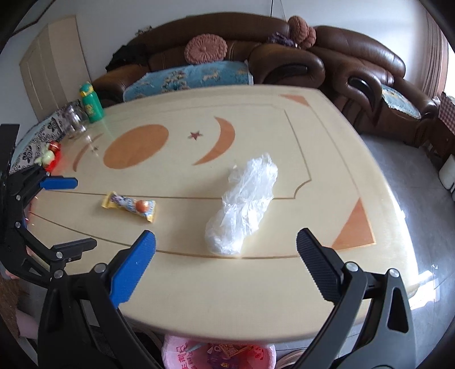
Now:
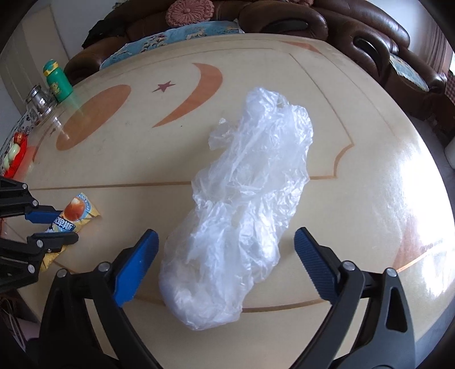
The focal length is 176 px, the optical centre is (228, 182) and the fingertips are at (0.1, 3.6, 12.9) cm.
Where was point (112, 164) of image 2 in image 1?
[167, 185]
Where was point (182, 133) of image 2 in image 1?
[212, 172]
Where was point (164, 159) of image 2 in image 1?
[202, 185]
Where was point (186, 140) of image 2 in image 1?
[214, 175]
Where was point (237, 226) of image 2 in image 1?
[241, 212]
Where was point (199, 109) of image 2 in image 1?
[221, 157]
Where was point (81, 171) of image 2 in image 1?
[141, 186]
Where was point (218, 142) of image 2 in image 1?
[233, 179]
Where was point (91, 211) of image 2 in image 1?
[155, 210]
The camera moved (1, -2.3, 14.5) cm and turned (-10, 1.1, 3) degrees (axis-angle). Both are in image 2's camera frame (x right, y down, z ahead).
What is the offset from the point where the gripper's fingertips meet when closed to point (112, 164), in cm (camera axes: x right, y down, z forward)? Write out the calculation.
In image 1: (167, 185)
Lens distortion: too large to triangulate
Estimated depth ~ 17.0 cm
Right of the camera ~ -13.4 cm
Down from the camera ~ -2.2 cm
Offset = (right, down, depth) - fingertips = (-13.4, -2.2, 17.0) - (0.1, 3.6, 12.9) = (-13.5, -5.8, 4.1) cm
If I closed now, would that point be between the fingertips? no
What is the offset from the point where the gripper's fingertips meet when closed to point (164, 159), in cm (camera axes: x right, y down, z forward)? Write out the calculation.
In image 1: (202, 185)
Lens distortion: too large to triangulate
Estimated depth ~ 16.4 cm
Right of the camera ~ -6.3 cm
Down from the camera ~ -2.3 cm
Offset = (right, down, depth) - fingertips = (-6.3, -2.3, 16.4) - (0.1, 3.6, 12.9) = (-6.4, -5.9, 3.5) cm
If I closed now, would that point be between the fingertips? no
